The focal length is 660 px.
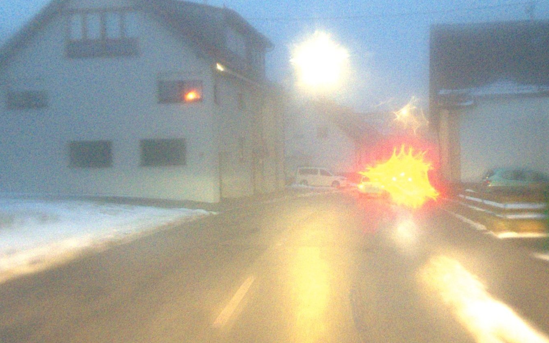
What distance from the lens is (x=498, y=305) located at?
6871 mm

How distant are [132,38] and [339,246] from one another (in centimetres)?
1914

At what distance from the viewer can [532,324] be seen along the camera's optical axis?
6.22m

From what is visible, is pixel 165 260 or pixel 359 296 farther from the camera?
pixel 165 260

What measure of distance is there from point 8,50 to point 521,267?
26.2m

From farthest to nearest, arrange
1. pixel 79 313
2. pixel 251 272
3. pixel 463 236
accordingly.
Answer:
pixel 463 236
pixel 251 272
pixel 79 313

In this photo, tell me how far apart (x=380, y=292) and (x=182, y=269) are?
308cm

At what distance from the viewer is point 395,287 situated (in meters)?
8.42

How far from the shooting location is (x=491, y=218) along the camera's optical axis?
14853mm

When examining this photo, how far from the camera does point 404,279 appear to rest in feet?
30.3

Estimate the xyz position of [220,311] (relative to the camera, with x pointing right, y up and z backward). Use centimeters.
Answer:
(-57, -142, -700)

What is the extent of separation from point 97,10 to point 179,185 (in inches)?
325

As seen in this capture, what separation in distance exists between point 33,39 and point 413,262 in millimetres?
23891

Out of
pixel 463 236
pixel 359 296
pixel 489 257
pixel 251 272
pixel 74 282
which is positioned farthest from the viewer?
pixel 463 236

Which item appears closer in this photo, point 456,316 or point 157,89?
point 456,316

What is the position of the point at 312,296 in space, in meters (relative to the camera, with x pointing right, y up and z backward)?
(0.46, -1.41, -7.78)

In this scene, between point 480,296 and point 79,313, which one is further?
point 480,296

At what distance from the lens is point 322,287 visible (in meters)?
8.51

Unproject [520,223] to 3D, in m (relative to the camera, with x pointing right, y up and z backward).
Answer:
(5.10, -1.02, -13.32)

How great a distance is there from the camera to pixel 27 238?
11722 mm

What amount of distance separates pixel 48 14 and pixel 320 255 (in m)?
22.3

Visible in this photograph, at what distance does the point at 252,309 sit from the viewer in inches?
281

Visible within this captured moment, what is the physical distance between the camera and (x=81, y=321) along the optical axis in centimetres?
651
